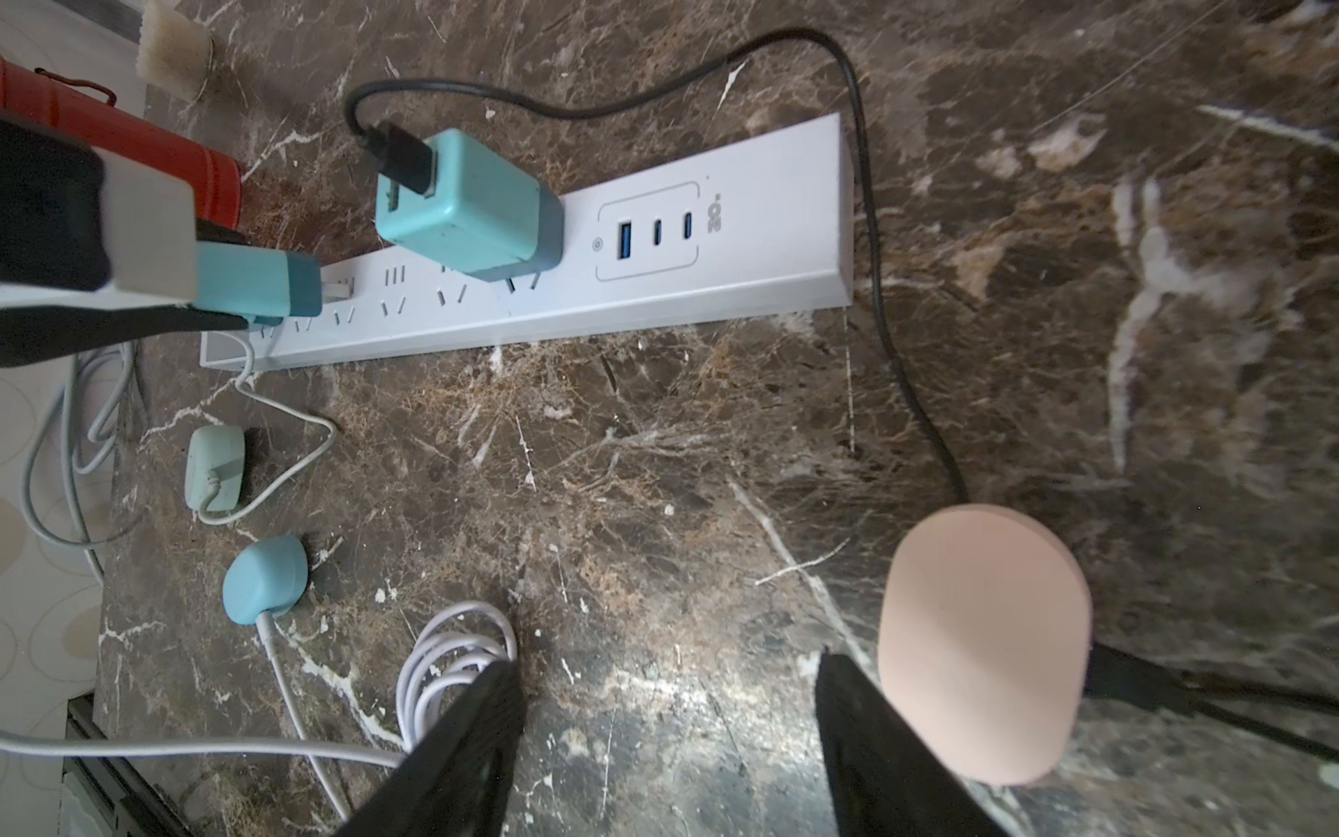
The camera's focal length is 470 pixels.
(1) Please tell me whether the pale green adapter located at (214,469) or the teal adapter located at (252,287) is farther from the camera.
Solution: the pale green adapter
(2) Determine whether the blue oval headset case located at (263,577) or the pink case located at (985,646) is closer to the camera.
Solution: the pink case
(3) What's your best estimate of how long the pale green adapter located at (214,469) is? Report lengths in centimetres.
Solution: 6 centimetres
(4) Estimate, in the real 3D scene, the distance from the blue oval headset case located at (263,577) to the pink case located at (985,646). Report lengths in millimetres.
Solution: 364 millimetres
